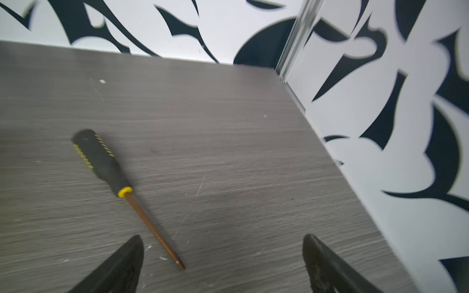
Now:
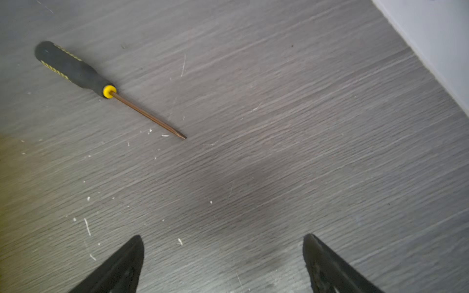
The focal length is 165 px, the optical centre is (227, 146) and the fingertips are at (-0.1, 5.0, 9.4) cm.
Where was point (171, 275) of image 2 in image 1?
out of view
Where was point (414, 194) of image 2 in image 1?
out of view
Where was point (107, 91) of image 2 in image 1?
[123, 192]
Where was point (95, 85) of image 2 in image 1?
[115, 184]
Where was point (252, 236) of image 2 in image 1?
out of view
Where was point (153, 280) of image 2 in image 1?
out of view
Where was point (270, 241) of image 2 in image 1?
out of view
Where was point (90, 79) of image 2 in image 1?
[114, 177]
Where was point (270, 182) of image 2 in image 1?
out of view
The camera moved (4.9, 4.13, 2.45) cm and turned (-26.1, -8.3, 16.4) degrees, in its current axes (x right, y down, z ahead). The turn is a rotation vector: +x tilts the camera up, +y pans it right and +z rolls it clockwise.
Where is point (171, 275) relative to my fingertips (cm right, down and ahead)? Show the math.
Same point in image 1: out of view, so can't triangulate
Depth ≈ 14.3 cm
Right of the camera ≈ -4.8 cm
Down from the camera ≈ 10.5 cm
Offset = (right, down, depth) − fingertips = (-4.8, 10.5, 14.3) − (-0.1, 5.0, 9.4) = (-4.7, 5.5, 4.9) cm
Between the fingers? no
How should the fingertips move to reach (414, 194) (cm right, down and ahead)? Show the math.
Same point in image 1: out of view, so can't triangulate
Depth ≈ 14.3 cm
Right of the camera ≈ 16.4 cm
Down from the camera ≈ 3.9 cm
Offset = (right, down, depth) − fingertips = (16.4, 3.9, 14.3) − (-0.1, 5.0, 9.4) = (16.5, -1.1, 4.9) cm
Between the fingers? no
